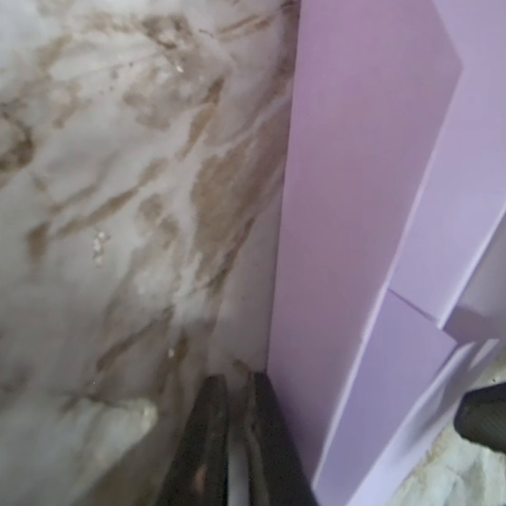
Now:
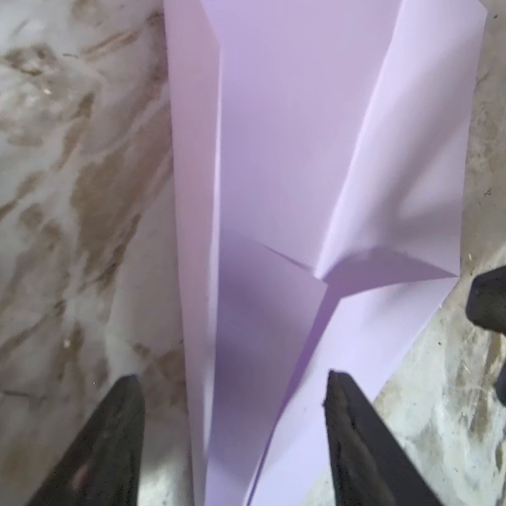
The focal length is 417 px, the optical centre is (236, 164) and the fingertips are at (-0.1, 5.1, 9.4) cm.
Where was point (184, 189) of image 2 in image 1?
[306, 203]
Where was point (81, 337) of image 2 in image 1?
[186, 347]
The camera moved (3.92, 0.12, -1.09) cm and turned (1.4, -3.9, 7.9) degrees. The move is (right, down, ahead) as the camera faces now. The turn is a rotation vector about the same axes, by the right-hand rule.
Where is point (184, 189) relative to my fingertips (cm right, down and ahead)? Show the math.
Same point in image 1: (306, 203)
Lens distortion: small
Corrected for the turn = (306, 203) rotated by (-1.4, 3.9, -7.9) degrees = (341, 202)
Shift in x = 341 − 184 = 157 px
Pixels from centre = 341 − 236 = 105 px
Depth = (focal length × move right − pixels from centre × move ahead) ÷ shift = (417 × 3.92 − 105 × (-1.09)) ÷ 157 = (1634.64 − (-114.45)) ÷ 157 = 1749.09 ÷ 157 = 11.1 cm
Right of the camera = (x − centre x) × depth ÷ focal length = (184 − 236) × 11.1 ÷ 417 = -1.4 cm
Down from the camera = (y − centre y) × depth ÷ focal length = (189 − 164) × 11.1 ÷ 417 = 0.7 cm
Offset = (right, down, depth) − fingertips = (-1.4, 0.7, 11.1) − (-0.1, 5.1, 9.4) = (-1.3, -4.4, 1.7) cm
Between the fingers? no
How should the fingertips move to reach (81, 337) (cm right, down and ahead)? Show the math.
Same point in image 1: (186, 347)
Lens distortion: small
Corrected for the turn = (186, 347) rotated by (-1.4, 3.9, -7.9) degrees = (241, 362)
Shift in x = 241 − 81 = 160 px
Pixels from centre = 241 − 236 = 5 px
Depth = (focal length × move right − pixels from centre × move ahead) ÷ shift = (417 × 3.92 − 5 × (-1.09)) ÷ 160 = (1634.64 − (-5.45)) ÷ 160 = 1640.09 ÷ 160 = 10.3 cm
Right of the camera ≈ -3.8 cm
Down from the camera ≈ 3.9 cm
Offset = (right, down, depth) − fingertips = (-3.8, 3.9, 10.3) − (-0.1, 5.1, 9.4) = (-3.7, -1.2, 0.9) cm
Between the fingers? maybe
